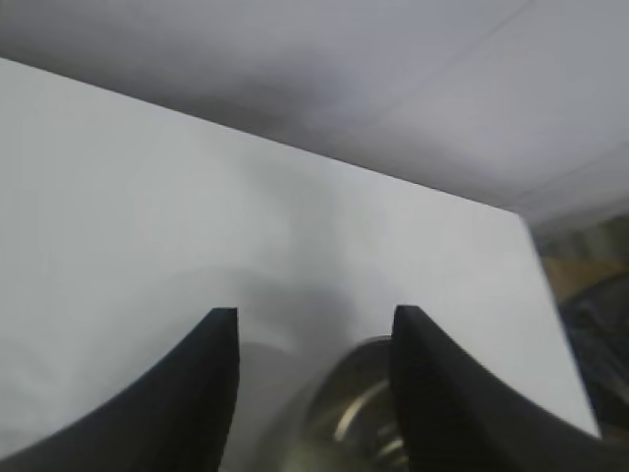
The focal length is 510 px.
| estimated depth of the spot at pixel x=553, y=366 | 639 mm. |
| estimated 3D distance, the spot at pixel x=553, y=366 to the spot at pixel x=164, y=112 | 551 mm. |
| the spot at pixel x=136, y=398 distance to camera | 79 mm. |
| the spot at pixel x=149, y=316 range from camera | 344 mm. |
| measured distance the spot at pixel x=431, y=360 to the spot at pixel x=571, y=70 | 531 mm. |
